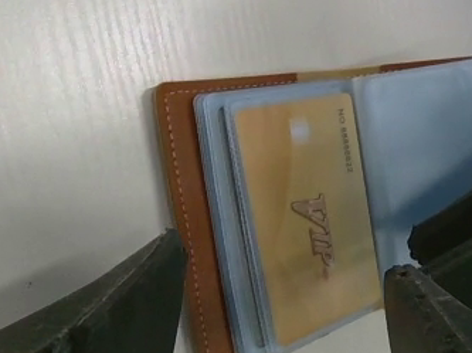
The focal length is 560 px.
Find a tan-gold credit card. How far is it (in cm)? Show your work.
Location: (305, 211)
Edge pixels: (288, 102), (323, 329)
Size in pixels = √((323 − 288)² + (329 − 102)²) = 230 px
True size ≈ 8.6 cm
Depth = focal length × true size ÷ size in pixels = 560 × 8.6 ÷ 230 = 20.9 cm
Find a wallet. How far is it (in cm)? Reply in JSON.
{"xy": [424, 129], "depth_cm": 23.1}
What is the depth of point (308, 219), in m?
0.20
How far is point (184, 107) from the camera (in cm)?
18.3
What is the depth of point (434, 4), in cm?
26.5
